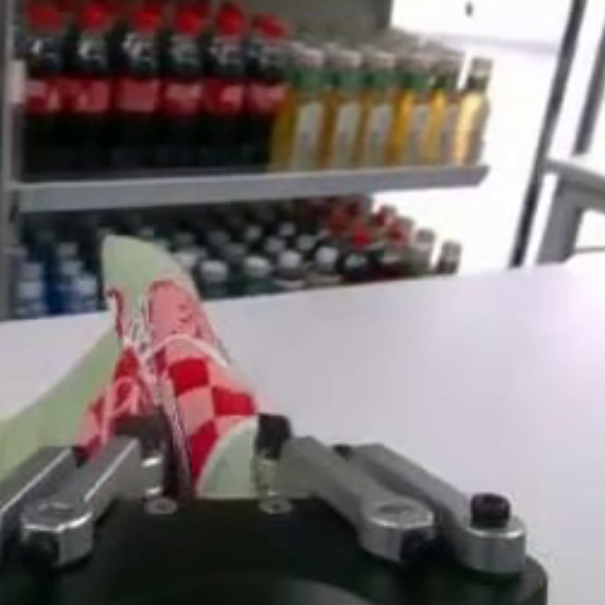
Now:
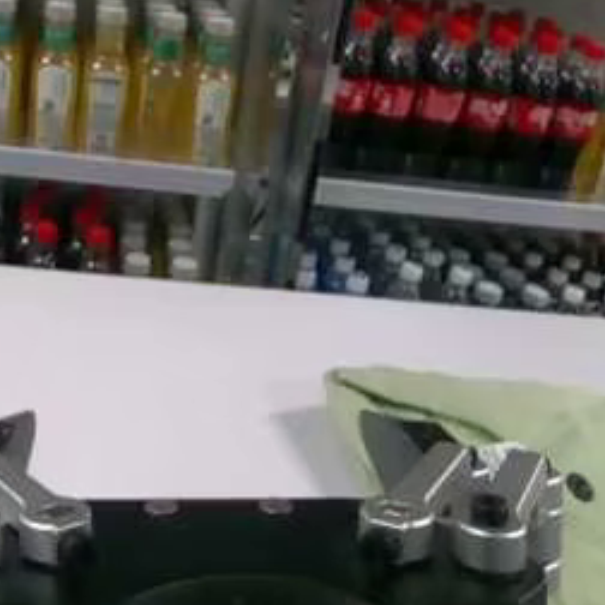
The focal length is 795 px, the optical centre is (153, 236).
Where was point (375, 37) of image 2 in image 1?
[64, 32]
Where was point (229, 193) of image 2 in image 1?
out of view
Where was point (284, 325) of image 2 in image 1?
out of view
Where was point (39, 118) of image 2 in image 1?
out of view
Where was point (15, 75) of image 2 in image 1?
out of view
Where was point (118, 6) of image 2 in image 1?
out of view
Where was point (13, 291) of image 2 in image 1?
out of view
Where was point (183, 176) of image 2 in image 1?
out of view
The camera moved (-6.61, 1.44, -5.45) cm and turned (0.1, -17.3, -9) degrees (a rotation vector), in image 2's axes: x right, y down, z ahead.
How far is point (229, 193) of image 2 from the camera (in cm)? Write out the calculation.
Match in image 1: out of view, so can't triangulate
Depth ≈ 111.5 cm
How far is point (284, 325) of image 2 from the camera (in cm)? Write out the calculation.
Match in image 1: out of view, so can't triangulate
Depth ≈ 53.7 cm
